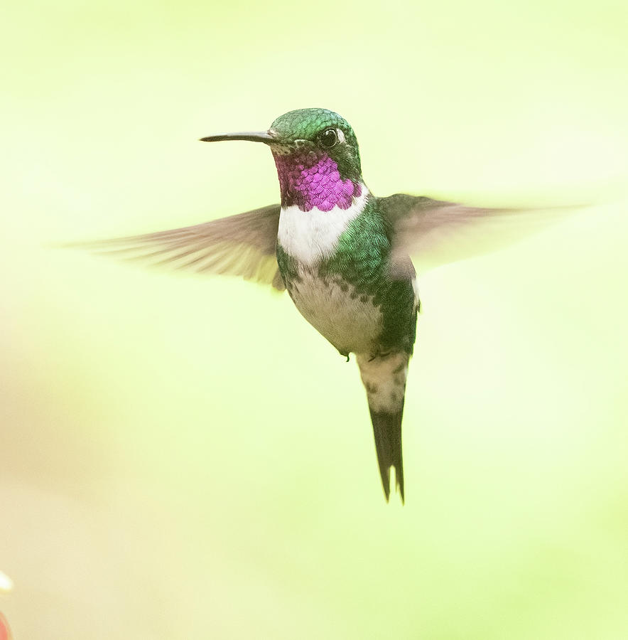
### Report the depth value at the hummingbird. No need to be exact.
19 cm

